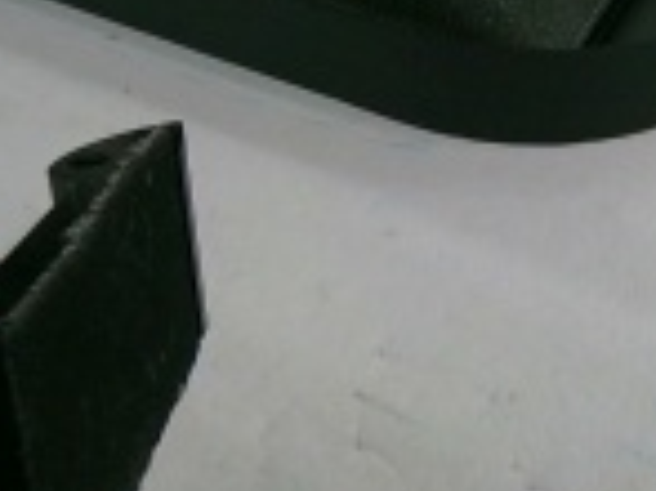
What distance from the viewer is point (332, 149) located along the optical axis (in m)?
0.242

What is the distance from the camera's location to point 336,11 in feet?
0.756

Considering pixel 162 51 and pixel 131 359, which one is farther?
pixel 162 51

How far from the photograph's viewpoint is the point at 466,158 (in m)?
0.236

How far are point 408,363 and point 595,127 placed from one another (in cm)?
7.9

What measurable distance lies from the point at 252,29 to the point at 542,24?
0.075m

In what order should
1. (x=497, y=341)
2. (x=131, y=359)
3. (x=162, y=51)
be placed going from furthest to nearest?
1. (x=162, y=51)
2. (x=497, y=341)
3. (x=131, y=359)

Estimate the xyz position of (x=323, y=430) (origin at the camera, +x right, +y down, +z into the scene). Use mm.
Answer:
(0, 36, 192)

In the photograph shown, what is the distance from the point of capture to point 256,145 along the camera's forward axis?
24.6cm

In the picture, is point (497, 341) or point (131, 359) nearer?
point (131, 359)

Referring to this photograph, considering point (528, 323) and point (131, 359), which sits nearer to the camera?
point (131, 359)

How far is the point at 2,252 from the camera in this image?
23.2 centimetres

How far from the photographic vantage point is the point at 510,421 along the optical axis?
0.617 feet

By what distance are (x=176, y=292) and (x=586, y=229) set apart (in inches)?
5.09

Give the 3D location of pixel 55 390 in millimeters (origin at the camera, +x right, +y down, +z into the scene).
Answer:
(-22, 12, 83)

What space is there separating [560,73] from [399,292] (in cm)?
6.3

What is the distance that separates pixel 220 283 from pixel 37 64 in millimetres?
97

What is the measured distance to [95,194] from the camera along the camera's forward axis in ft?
0.313

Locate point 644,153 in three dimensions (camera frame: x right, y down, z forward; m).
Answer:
(0.078, -0.022, 0.230)

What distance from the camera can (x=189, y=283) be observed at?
120 millimetres

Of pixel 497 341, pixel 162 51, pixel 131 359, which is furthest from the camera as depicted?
pixel 162 51

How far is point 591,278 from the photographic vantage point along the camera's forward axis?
0.208m

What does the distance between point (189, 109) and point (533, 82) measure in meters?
0.090
